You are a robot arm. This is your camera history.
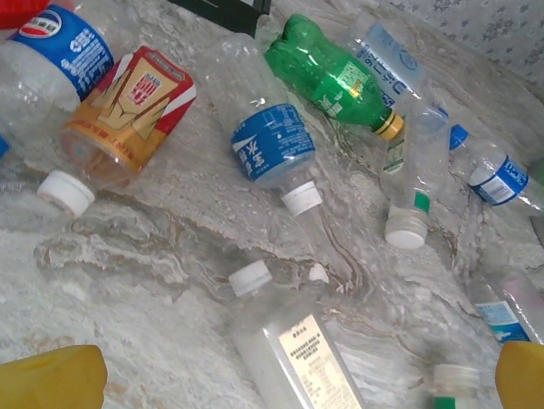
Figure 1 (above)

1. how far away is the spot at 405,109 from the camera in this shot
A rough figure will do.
About 45 centimeters.
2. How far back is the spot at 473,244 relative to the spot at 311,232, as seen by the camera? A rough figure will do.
About 10 centimeters.
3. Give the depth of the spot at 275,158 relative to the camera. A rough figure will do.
About 32 centimeters.
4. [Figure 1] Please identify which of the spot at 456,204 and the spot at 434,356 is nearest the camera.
The spot at 434,356.
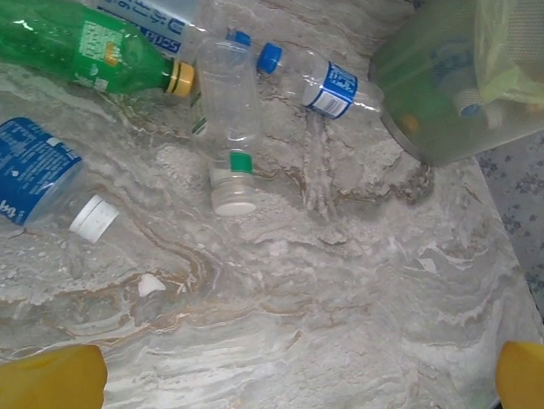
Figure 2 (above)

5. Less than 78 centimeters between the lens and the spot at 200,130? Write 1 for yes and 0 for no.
1
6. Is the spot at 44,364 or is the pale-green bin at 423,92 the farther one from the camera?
The pale-green bin at 423,92.
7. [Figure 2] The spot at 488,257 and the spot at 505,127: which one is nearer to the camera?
The spot at 505,127.
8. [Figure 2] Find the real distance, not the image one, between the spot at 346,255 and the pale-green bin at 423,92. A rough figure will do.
About 23 centimeters.
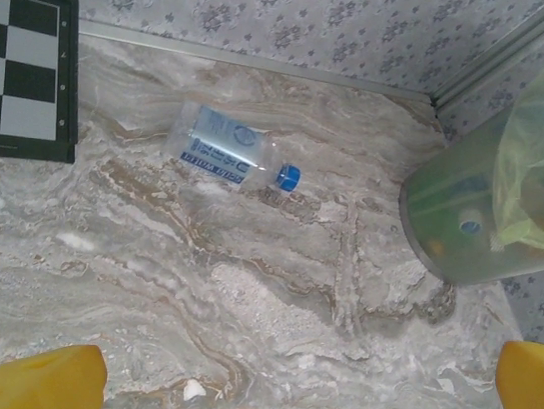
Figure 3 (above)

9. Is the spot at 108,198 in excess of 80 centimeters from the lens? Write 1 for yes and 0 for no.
0
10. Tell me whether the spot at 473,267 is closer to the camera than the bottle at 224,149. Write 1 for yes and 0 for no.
0
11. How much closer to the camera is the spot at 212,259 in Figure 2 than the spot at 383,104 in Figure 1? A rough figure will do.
6 centimeters.
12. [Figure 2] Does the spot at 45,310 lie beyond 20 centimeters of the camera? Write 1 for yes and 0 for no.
1
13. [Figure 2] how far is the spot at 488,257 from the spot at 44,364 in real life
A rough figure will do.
About 64 centimeters.
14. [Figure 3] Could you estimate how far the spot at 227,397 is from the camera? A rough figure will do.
About 38 centimeters.
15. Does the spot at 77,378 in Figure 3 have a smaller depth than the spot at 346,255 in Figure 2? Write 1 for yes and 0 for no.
1
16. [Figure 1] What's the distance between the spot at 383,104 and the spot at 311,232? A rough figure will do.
About 16 centimeters.
